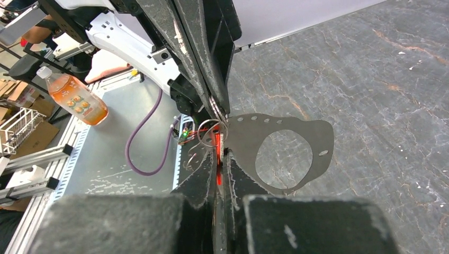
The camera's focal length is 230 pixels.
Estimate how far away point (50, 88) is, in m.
0.614
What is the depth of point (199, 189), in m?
0.082
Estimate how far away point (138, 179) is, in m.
0.532
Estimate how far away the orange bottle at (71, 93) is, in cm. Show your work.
Real size ≈ 8.5 cm
Edge pixels: (61, 106), (81, 82)
Size in pixels = √((81 − 61)² + (106 − 82)²) = 31 px
Depth = focal length × real size ÷ size in pixels = 230 × 8.5 ÷ 31 = 63.1 cm
